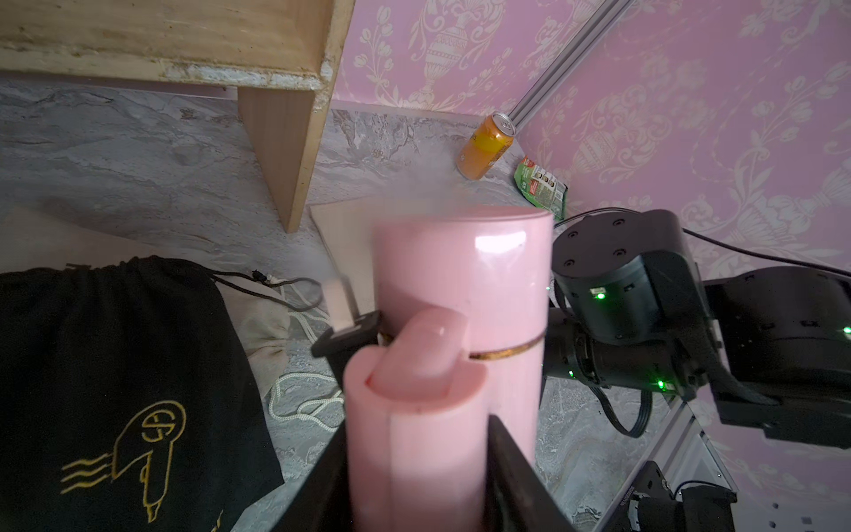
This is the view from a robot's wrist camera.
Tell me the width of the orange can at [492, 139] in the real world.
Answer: The orange can at [492, 139]: about 0.06 metres.
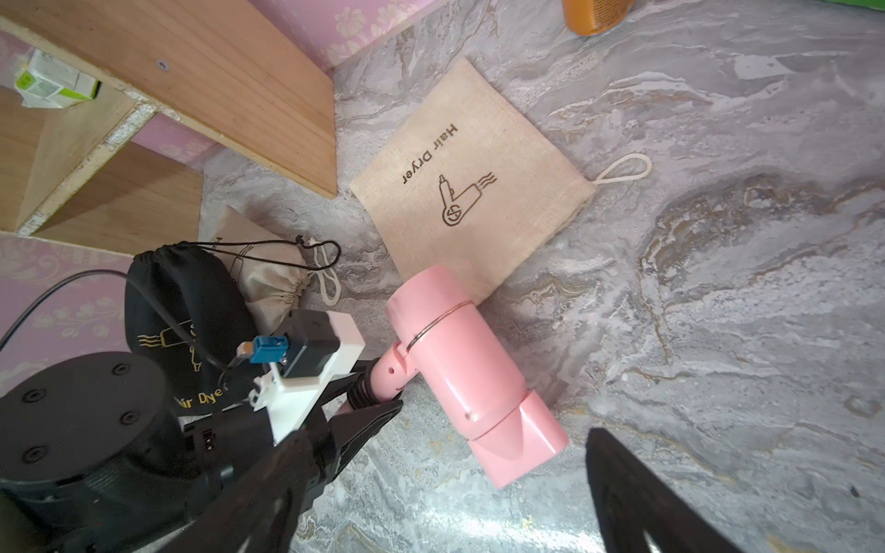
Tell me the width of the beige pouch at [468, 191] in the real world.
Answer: The beige pouch at [468, 191]: about 0.21 metres.
